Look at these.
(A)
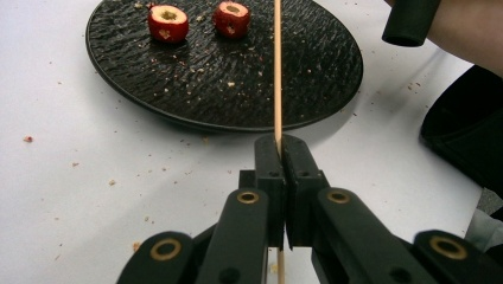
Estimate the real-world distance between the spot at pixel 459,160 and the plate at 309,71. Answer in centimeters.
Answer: 12.2
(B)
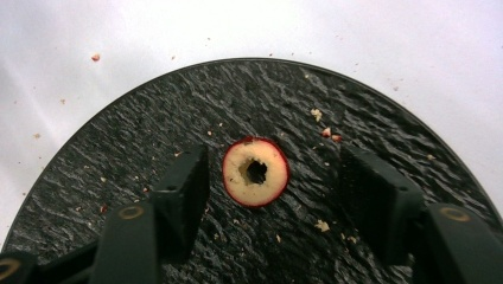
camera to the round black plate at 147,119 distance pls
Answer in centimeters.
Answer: 12.3
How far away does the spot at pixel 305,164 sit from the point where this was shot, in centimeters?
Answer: 11.8
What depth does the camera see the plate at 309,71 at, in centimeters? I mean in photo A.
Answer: 20.2
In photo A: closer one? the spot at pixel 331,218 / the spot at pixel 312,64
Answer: spot at pixel 331,218
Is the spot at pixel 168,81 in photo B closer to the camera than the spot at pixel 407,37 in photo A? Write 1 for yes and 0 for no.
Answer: 1
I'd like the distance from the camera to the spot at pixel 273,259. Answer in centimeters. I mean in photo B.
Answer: 11.4
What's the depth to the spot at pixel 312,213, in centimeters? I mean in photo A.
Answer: 7.5
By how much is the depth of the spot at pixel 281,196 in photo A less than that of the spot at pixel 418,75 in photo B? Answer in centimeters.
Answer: 5.8
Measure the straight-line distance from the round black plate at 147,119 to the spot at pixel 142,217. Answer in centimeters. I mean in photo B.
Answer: 7.2
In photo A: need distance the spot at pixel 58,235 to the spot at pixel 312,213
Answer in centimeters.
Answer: 11.7
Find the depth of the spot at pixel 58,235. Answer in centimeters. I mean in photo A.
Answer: 11.7
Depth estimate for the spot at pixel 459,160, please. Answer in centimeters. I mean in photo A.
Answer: 17.4
